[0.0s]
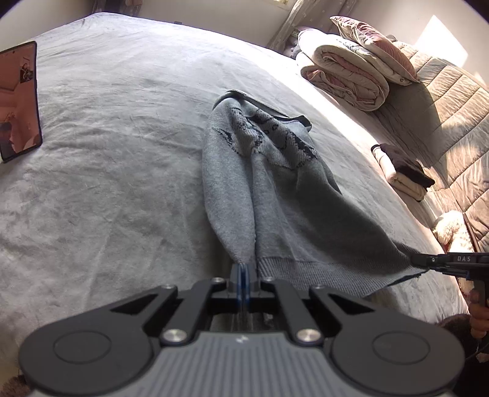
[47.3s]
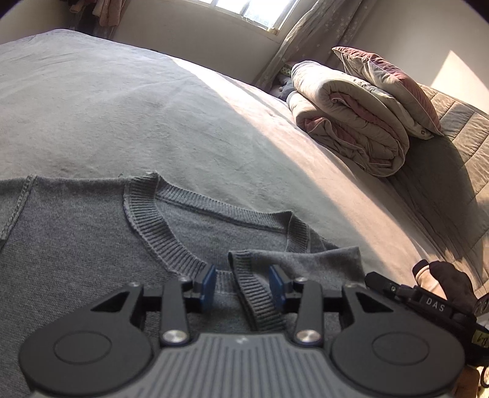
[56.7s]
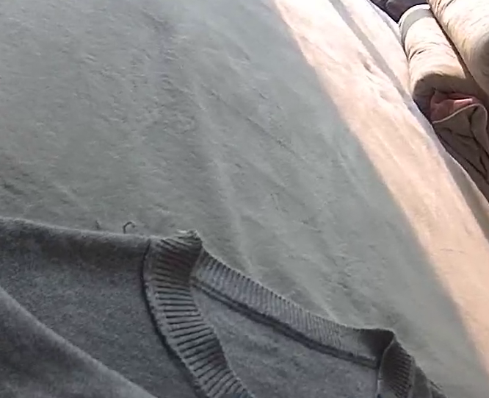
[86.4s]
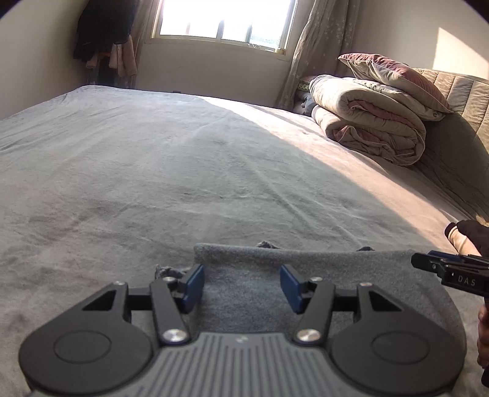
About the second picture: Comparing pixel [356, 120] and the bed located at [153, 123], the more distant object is pixel [356, 120].
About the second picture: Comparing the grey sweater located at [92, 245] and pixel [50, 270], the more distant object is the grey sweater located at [92, 245].
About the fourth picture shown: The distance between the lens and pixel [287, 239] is 27 centimetres.
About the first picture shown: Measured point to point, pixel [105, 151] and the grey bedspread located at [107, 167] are 3 centimetres apart.
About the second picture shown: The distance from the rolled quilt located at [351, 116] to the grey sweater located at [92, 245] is 85 centimetres.
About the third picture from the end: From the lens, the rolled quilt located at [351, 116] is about 70 centimetres away.
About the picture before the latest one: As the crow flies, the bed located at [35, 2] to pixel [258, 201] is 21 centimetres.
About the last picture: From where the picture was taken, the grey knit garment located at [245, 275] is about 18 centimetres away.
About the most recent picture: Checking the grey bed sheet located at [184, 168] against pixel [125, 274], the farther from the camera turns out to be the grey bed sheet located at [184, 168].
